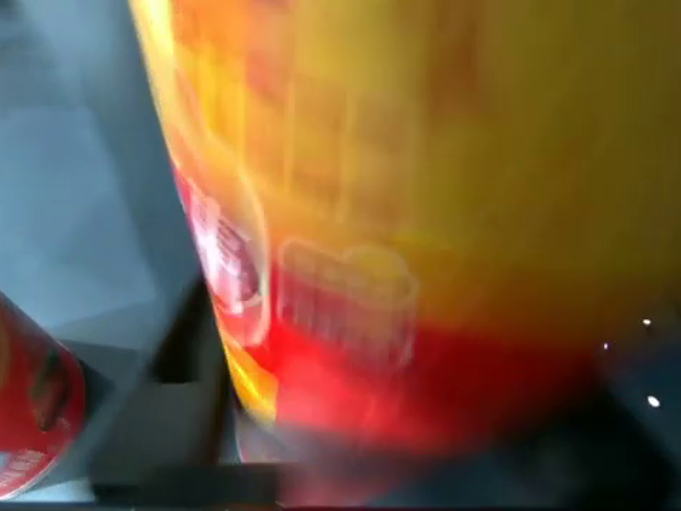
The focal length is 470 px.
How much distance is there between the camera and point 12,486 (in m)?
0.156

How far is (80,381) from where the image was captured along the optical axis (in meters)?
0.187

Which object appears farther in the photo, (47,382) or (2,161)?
(2,161)

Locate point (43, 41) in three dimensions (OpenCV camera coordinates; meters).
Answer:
(-0.205, -0.147, 0.307)

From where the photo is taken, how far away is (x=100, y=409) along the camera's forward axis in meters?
0.187

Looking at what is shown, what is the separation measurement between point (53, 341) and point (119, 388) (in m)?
0.037

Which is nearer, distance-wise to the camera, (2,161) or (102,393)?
(102,393)

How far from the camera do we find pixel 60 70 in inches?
11.57

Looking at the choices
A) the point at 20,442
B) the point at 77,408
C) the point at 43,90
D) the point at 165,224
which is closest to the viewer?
the point at 20,442

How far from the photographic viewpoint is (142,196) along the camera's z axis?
9.79 inches

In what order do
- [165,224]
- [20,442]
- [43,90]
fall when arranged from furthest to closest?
[43,90], [165,224], [20,442]

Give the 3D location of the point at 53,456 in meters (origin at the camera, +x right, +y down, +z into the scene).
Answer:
(-0.108, 0.075, 0.167)

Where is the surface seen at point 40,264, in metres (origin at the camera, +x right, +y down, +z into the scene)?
(-0.148, 0.005, 0.220)

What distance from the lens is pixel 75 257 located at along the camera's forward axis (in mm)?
225

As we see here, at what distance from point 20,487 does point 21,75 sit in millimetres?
254

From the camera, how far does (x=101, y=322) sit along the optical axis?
0.685 feet

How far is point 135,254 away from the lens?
0.229 m

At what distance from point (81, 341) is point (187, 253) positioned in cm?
6.3

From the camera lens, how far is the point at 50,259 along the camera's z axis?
222 millimetres

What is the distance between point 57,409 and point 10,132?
0.186m

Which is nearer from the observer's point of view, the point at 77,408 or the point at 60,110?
the point at 77,408

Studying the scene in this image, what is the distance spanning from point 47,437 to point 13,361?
43 millimetres

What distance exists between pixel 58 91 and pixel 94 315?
0.164 m
